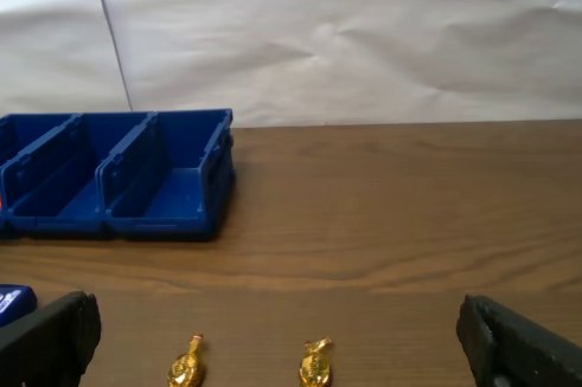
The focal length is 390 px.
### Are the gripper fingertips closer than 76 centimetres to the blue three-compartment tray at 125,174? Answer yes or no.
yes

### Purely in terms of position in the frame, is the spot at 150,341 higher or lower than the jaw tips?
lower

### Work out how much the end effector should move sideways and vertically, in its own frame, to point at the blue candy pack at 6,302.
0.213 metres to the left, 0.148 metres down

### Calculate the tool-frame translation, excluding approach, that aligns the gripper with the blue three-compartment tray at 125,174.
0.162 metres to the left, 0.106 metres down

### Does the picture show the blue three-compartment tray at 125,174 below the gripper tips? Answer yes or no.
no

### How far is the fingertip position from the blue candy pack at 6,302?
0.292 metres

